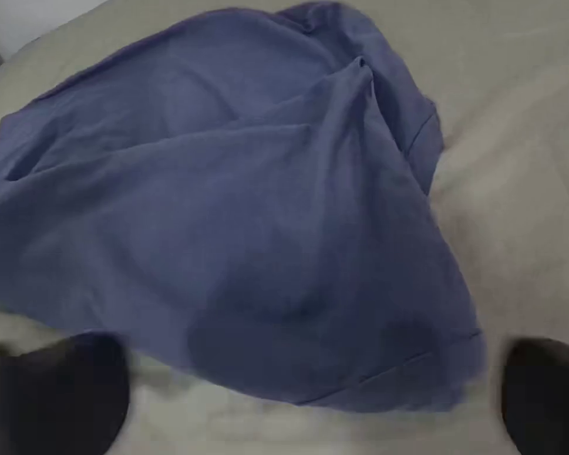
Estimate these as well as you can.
(1) Is it the case that pixel (59, 320) is closer to the camera than pixel (547, 304)?
1) No
2) Yes
Solution: 1) No
(2) Let me know whether pixel (528, 87) is farther from the camera than 10 cm.
1) Yes
2) No
Solution: 1) Yes
(3) Estimate depth: pixel (502, 115).
1) 37.1 cm
2) 17.0 cm
3) 25.1 cm
Solution: 2) 17.0 cm
